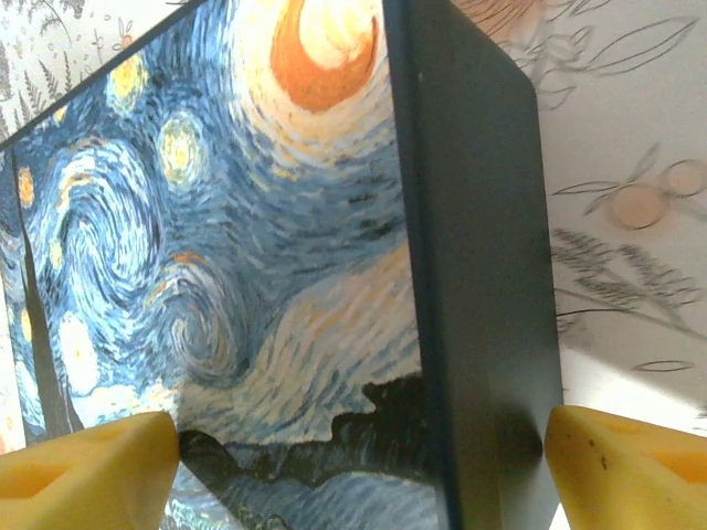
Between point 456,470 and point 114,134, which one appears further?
point 114,134

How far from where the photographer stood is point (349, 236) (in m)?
0.066

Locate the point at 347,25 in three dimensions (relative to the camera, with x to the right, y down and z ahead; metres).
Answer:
(-0.001, -0.034, 0.062)

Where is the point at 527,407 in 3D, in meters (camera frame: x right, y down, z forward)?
(0.036, 0.030, 0.090)

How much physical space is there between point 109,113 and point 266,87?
0.164ft

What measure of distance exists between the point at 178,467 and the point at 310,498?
40 mm

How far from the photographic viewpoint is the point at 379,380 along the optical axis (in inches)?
2.56

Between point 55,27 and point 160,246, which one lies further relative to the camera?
point 55,27

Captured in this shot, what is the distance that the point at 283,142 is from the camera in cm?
7.1

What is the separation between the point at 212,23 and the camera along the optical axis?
0.249 feet

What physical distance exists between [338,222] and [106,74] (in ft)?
0.236

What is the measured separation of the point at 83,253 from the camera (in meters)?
0.114

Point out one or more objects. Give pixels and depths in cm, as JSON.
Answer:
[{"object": "painted lid", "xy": [254, 221], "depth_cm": 7.6}]

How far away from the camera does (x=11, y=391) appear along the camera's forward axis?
42.0cm

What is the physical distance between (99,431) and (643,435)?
99 mm

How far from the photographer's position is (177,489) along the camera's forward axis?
0.321 ft

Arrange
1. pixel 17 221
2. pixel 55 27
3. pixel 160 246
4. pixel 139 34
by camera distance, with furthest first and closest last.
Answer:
1. pixel 55 27
2. pixel 139 34
3. pixel 17 221
4. pixel 160 246

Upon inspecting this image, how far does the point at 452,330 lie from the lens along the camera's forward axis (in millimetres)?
63
